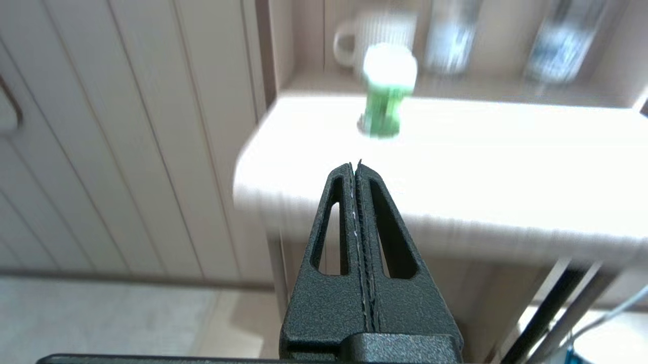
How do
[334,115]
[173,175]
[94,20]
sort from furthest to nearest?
[173,175] → [94,20] → [334,115]

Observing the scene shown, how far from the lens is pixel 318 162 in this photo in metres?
0.323

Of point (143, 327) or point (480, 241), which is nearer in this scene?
point (480, 241)

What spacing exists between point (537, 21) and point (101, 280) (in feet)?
4.471

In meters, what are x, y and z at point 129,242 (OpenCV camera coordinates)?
(-0.591, 0.172, 0.987)

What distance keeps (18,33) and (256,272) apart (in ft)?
2.539

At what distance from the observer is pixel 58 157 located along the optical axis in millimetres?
812

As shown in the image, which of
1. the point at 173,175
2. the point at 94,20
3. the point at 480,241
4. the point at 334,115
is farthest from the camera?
the point at 173,175

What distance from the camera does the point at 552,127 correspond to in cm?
38.4

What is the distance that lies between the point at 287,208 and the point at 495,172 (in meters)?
0.199

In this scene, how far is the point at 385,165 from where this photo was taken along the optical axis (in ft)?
1.045

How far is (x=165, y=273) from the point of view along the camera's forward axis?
3.485ft

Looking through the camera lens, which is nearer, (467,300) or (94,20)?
(94,20)

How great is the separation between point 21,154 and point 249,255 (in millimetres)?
629

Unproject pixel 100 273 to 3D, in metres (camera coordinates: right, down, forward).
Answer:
(-0.762, 0.298, 1.103)

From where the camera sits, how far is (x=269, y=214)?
1.050ft

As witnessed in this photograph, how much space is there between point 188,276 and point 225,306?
0.538 feet

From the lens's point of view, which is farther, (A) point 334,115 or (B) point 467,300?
(B) point 467,300

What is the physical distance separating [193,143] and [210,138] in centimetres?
4.6

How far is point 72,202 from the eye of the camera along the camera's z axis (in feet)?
2.975

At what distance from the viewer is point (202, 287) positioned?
1.067 m

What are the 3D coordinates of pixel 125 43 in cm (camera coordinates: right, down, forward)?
(-38.2, -27.4, 62.3)

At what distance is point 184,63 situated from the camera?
2.073 ft
